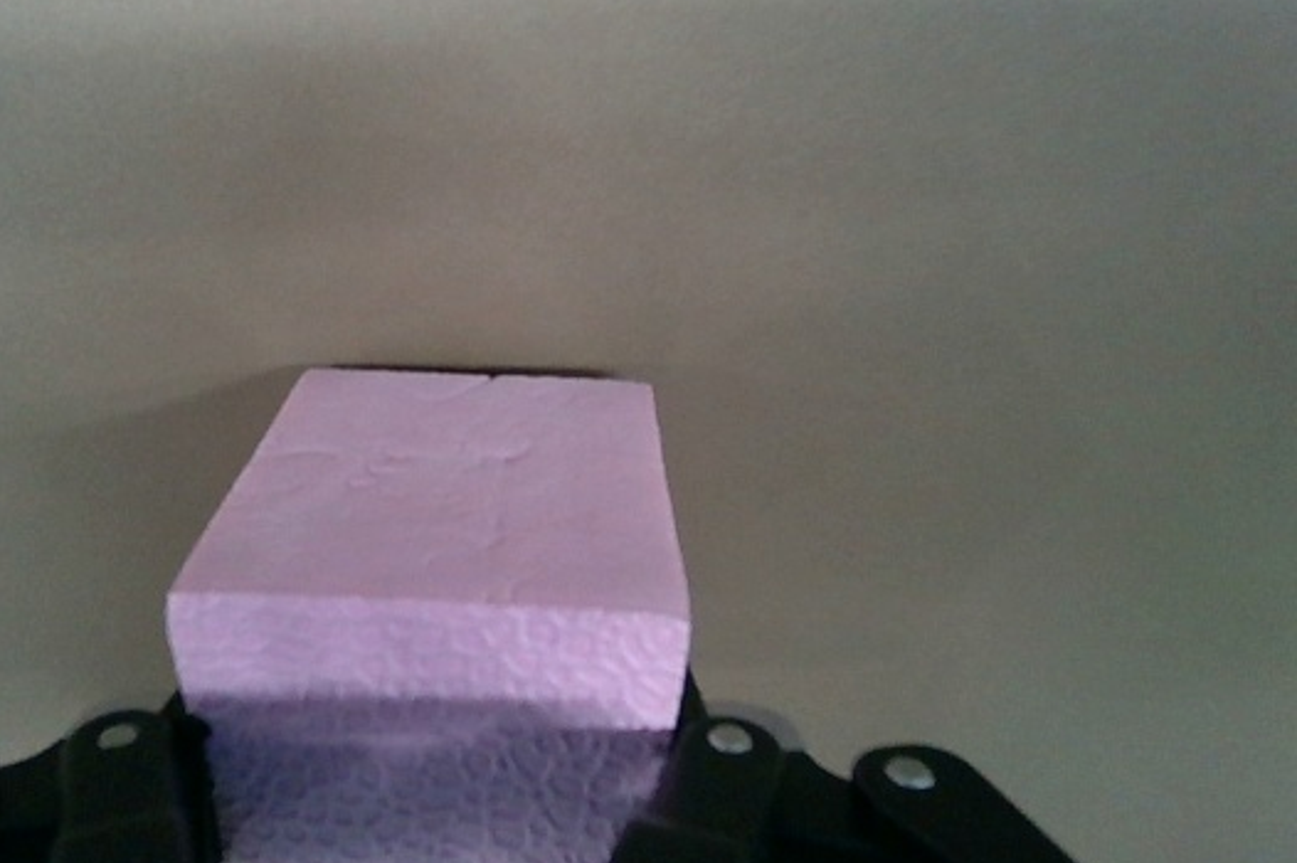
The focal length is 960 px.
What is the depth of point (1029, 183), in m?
0.158
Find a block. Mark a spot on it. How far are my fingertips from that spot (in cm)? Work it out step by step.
Where the fingertips would meet: at (455, 677), depth ≈ 16.4 cm
Block: at (427, 607), depth ≈ 10.4 cm
Forward = object depth − fingertip depth = 10.4 − 16.4 = -6.0 cm
Right of the fingertips ≈ 0.1 cm
Down from the fingertips ≈ -3.1 cm
Straight-line distance = √(forward² + right² + down²) = √((-6.0)² + 0.1² + (-3.1)²) = 6.8 cm
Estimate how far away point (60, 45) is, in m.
0.142
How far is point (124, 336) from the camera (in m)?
0.162
